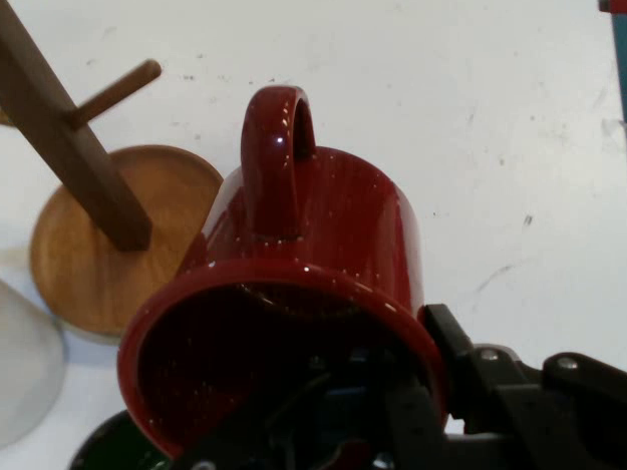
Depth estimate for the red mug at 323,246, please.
about 141 millimeters
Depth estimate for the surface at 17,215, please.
about 467 millimeters
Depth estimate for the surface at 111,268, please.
about 421 millimeters
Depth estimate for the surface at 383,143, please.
about 464 millimeters
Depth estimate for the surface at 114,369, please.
about 405 millimeters
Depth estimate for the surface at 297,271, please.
about 131 millimeters
